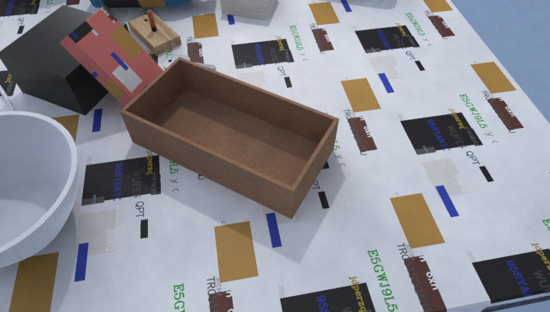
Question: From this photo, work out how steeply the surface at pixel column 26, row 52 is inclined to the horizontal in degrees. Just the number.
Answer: 0

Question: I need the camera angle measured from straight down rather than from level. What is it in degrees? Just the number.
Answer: 38

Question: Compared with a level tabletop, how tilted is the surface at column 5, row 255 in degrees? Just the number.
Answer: 75

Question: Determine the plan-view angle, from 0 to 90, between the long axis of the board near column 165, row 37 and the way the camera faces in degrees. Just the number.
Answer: 40

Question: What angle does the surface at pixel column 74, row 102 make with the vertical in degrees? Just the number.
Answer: 0

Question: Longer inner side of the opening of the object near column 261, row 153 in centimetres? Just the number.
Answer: 17

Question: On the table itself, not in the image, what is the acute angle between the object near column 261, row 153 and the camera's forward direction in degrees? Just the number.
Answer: 61

